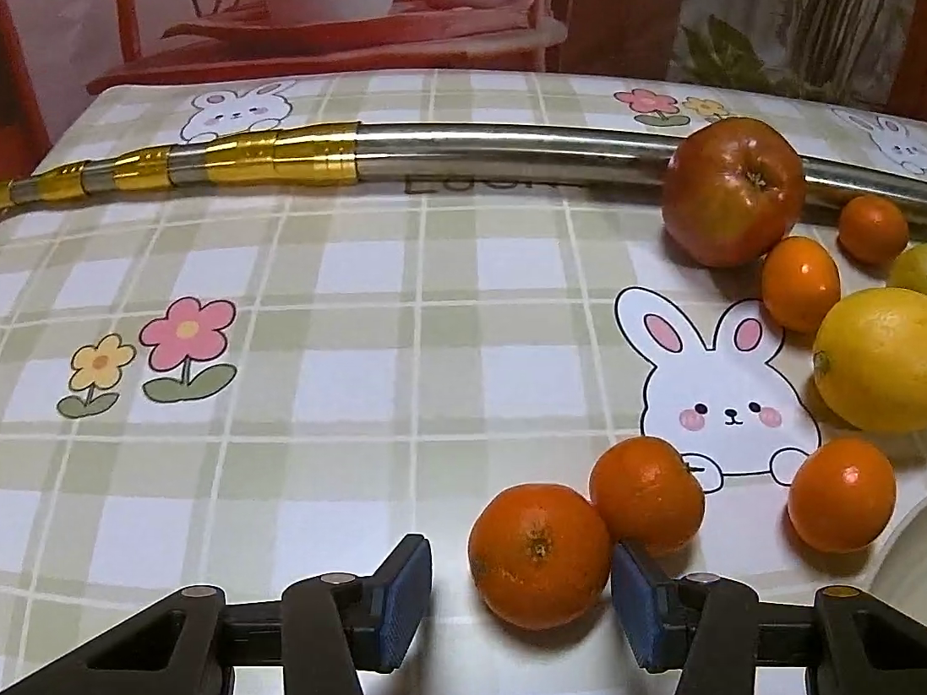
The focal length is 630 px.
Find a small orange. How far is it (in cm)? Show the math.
Pixel: (645, 491)
Edges: (616, 444), (679, 548)
Span in the image = sqrt((679 - 616)**2 + (548 - 444)**2) = 122 px
Real span ~ 3.3 cm
Depth = focal length * real span / span in the image = 630 * 3.3 / 122 = 17.0 cm
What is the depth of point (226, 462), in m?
0.193
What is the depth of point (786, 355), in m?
0.239
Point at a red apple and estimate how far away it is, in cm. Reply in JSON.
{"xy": [733, 189], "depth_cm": 22.2}
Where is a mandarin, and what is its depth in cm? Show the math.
Pixel: (541, 544)
Edges: (540, 484), (540, 629)
Span in the image = 629 - 484 = 145 px
Real span ~ 3.6 cm
Depth = focal length * real span / span in the image = 630 * 3.6 / 145 = 15.6 cm
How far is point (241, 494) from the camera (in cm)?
18.7
